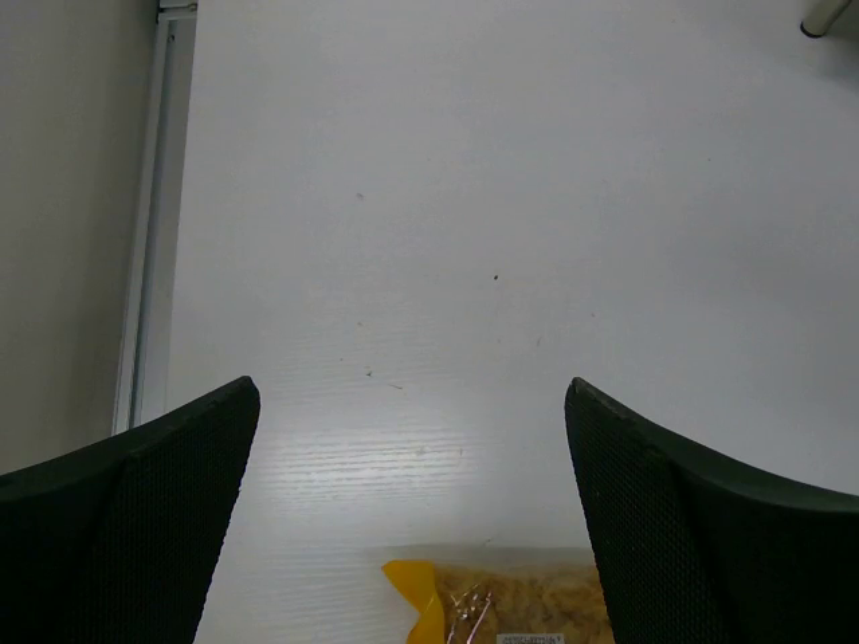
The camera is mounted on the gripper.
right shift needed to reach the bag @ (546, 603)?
yes
